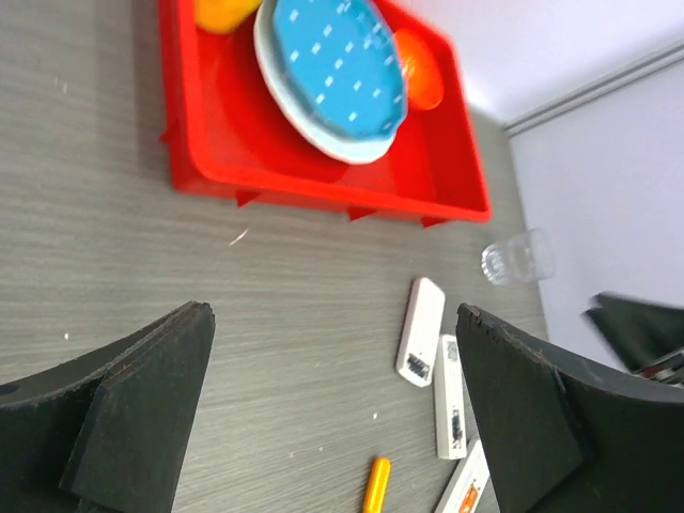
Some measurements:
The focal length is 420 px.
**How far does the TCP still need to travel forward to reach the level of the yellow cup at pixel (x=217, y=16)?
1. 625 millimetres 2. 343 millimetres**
2

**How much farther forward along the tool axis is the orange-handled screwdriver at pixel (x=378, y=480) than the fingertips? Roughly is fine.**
15 millimetres

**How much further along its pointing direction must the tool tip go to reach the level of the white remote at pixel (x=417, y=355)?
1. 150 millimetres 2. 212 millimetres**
1

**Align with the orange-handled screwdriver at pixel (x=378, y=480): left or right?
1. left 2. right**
2

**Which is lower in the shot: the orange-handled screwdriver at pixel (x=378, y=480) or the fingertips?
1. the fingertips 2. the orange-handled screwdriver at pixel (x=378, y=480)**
2

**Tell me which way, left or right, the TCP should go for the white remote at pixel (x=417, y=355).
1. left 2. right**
2

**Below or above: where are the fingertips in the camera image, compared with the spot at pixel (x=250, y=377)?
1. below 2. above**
2

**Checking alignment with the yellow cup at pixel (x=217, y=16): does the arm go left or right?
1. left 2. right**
1

